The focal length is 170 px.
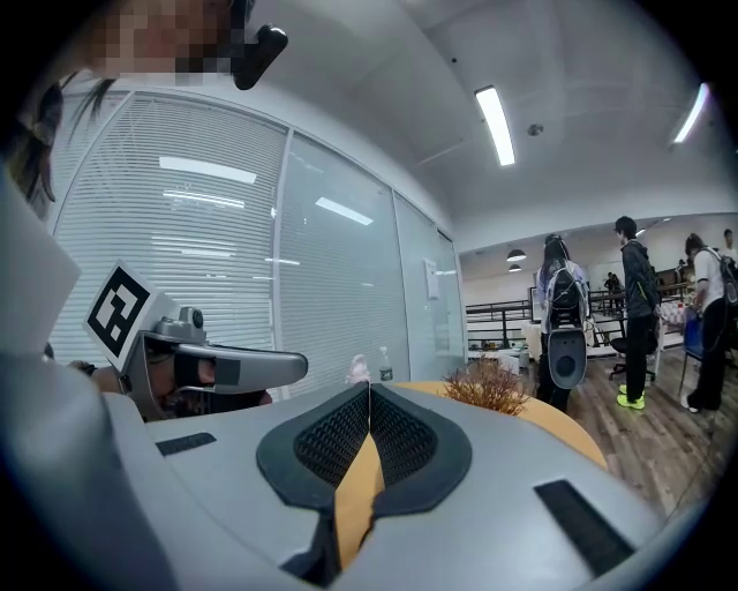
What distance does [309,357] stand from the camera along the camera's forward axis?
0.835m

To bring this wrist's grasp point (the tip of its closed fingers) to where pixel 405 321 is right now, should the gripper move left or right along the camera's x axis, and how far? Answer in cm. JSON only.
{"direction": "right", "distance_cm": 31.5}

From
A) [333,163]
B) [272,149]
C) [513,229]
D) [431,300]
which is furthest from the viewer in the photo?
[513,229]

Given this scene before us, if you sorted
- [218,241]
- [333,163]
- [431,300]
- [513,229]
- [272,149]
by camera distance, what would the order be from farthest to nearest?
1. [513,229]
2. [431,300]
3. [333,163]
4. [272,149]
5. [218,241]

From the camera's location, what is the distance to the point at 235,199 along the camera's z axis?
0.633 metres

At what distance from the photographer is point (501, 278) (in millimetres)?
4640

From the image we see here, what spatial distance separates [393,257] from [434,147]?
228.0 cm

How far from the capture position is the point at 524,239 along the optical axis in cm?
239.3

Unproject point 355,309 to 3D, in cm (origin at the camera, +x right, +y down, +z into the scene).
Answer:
(-9.4, 8.1, 110.5)

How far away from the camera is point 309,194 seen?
92.4 cm

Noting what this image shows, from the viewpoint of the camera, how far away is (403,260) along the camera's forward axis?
1583 millimetres

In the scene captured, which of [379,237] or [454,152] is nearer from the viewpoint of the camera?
[379,237]

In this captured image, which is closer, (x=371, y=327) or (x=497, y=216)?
(x=371, y=327)

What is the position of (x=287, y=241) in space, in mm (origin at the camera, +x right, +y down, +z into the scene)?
(-419, -282, 813)

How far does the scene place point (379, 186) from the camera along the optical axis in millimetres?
1474

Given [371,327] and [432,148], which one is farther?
[432,148]

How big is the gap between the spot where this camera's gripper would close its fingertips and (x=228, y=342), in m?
0.766

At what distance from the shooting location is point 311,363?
840 mm

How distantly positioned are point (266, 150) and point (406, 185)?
161.9 cm

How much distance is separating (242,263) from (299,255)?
28.2 cm

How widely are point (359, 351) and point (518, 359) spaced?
2.483 metres

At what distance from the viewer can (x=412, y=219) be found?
186.0 cm

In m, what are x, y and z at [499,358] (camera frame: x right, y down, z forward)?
(2.140, 1.010, 2.408)

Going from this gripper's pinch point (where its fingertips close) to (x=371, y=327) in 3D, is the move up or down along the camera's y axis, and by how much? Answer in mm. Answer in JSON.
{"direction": "down", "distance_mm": 154}

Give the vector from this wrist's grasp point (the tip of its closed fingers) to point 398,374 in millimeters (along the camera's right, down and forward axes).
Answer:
(239, 587, 1258)

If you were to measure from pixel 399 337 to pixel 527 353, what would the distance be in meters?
2.372

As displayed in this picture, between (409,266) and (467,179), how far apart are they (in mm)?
2701
